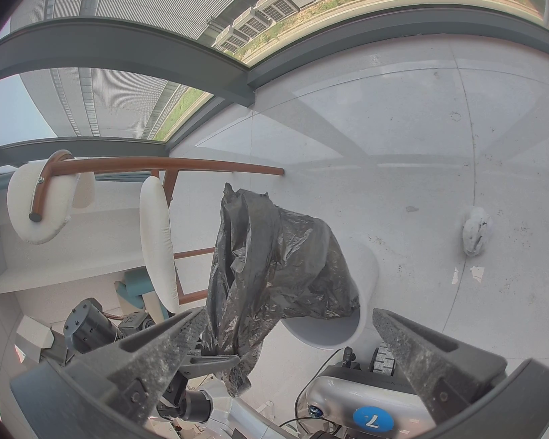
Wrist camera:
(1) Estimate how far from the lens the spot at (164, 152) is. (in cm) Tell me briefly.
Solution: About 162.9 cm from the camera.
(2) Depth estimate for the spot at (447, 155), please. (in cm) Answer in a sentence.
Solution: The camera is 28.2 cm from the spot at (447, 155).
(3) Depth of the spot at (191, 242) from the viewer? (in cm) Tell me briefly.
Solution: Looks like 134.3 cm.
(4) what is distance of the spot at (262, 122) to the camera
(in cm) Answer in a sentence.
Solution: It's 68.8 cm away.
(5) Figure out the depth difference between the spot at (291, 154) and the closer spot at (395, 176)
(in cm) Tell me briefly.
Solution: 22.4 cm farther.
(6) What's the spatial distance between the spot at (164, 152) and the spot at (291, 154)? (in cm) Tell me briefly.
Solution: 165.8 cm or so.
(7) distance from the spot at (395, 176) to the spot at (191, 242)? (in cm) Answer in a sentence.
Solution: I get 140.2 cm.
